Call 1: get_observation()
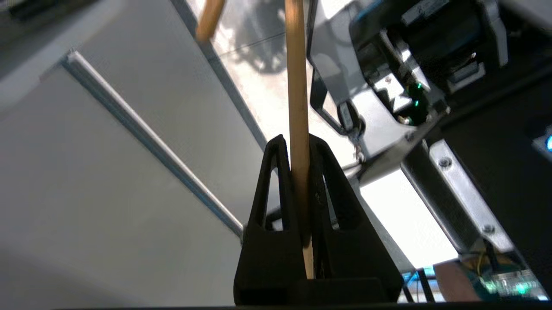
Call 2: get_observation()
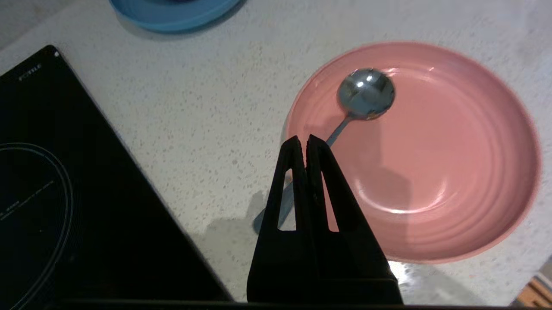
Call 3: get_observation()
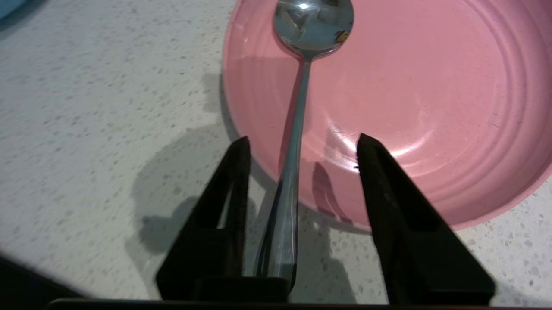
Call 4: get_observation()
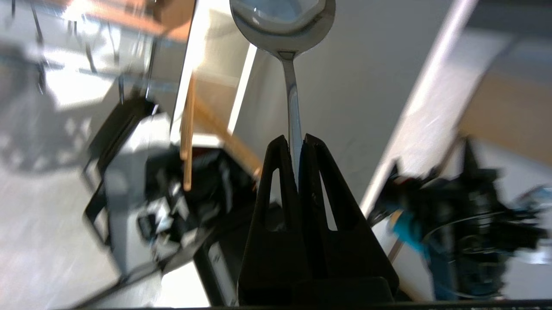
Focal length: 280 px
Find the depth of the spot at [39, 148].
30.0 inches.
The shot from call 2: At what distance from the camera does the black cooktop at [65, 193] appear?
10.8 inches.
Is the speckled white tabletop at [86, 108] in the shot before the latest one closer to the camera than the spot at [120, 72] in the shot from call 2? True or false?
True.
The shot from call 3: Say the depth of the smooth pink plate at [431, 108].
6.6 inches.
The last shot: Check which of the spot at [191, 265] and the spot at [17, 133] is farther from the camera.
The spot at [17, 133].
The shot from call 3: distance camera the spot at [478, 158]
6.3 inches.
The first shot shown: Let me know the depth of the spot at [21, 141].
11.6 inches.
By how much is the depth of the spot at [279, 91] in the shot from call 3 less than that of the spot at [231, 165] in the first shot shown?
22.3 inches.
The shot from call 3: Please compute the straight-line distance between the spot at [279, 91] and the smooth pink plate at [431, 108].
3.6 inches.
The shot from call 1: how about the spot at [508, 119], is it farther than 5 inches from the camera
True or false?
True.
